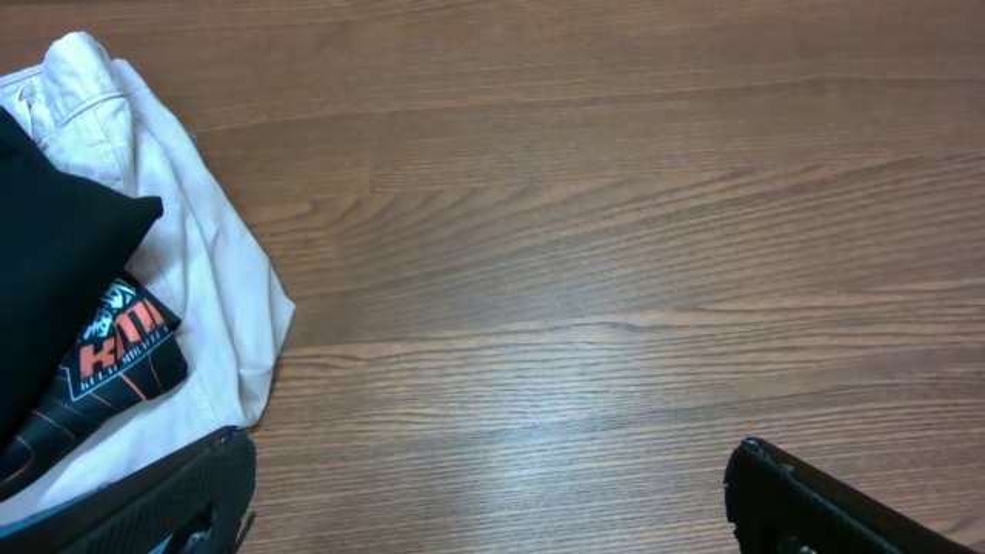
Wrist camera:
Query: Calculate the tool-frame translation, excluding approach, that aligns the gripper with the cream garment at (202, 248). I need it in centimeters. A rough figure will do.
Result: 19 left / 5 down
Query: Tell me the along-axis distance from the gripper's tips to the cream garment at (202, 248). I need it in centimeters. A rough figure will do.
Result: 23
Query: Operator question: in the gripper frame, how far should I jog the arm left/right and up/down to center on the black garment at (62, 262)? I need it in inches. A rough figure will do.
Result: 8 left / 1 down
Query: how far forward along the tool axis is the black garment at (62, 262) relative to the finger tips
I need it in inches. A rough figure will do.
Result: 5
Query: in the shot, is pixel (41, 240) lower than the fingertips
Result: no
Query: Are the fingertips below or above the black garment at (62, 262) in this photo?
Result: below
